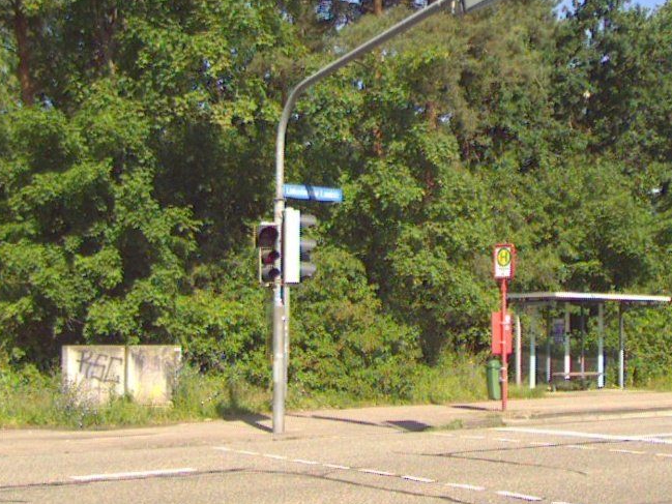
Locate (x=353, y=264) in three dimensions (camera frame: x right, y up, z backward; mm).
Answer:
(434, -358, -29096)

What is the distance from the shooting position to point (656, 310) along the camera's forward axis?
3067cm

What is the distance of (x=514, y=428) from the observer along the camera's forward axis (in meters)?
15.2

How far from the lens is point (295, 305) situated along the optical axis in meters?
23.8

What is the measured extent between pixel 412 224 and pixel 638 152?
16577mm

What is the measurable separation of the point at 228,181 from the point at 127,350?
9063mm

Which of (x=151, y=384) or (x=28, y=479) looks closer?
(x=28, y=479)

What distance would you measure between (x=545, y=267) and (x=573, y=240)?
1.15 metres

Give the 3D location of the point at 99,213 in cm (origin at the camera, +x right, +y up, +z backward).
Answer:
(-548, 85, -2322)

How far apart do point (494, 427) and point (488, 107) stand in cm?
2397

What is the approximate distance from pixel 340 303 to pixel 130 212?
5265 millimetres

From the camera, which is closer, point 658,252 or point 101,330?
point 101,330

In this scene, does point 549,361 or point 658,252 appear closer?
point 549,361

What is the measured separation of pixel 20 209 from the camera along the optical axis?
21747 mm

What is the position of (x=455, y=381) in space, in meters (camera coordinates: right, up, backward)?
(2.68, -2.87, -23.58)

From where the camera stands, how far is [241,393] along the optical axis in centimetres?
2017

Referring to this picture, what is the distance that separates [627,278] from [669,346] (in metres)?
2.53

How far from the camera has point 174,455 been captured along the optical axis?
38.9ft

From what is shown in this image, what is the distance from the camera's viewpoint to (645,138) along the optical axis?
123 ft

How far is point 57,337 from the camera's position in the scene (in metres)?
23.1

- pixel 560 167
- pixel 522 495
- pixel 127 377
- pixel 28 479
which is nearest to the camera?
pixel 522 495

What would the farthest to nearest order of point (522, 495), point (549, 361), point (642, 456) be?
point (549, 361), point (642, 456), point (522, 495)

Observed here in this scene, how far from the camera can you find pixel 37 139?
827 inches
